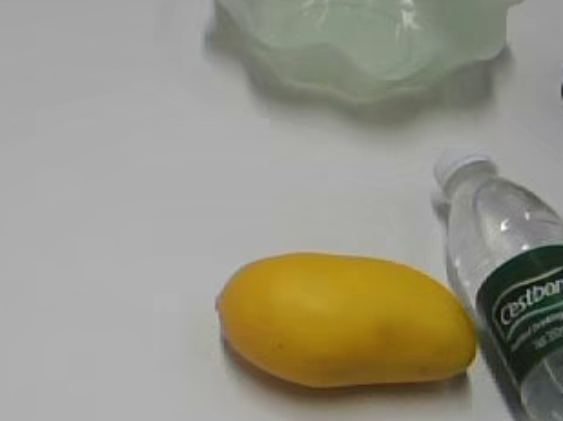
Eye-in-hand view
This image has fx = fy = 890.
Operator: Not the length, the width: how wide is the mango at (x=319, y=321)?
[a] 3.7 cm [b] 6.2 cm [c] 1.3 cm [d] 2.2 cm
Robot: b
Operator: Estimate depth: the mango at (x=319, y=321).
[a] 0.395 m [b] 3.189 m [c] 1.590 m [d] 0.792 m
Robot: a
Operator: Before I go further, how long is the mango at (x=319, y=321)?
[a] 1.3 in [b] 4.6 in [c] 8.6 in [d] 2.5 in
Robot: b
